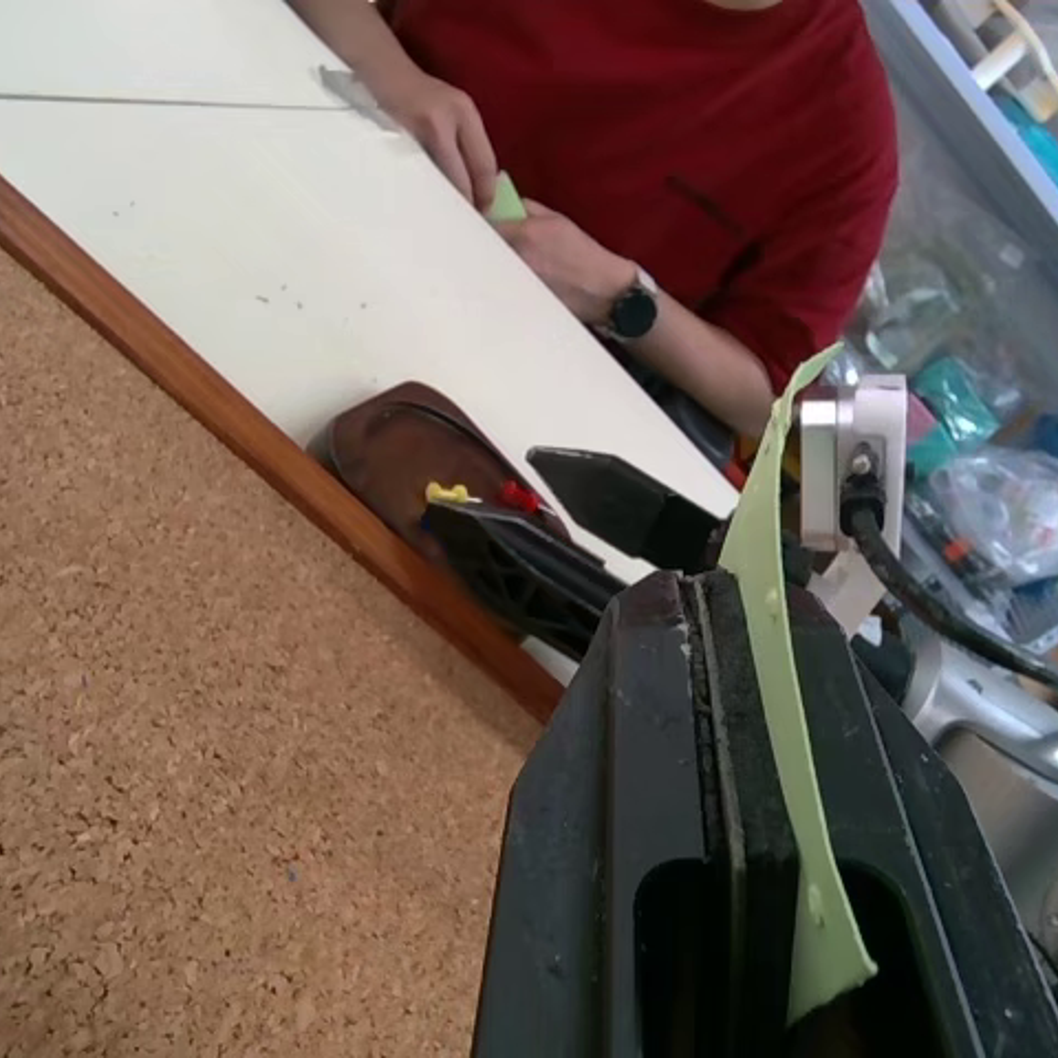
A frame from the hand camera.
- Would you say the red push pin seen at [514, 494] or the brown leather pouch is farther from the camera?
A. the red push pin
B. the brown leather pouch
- A
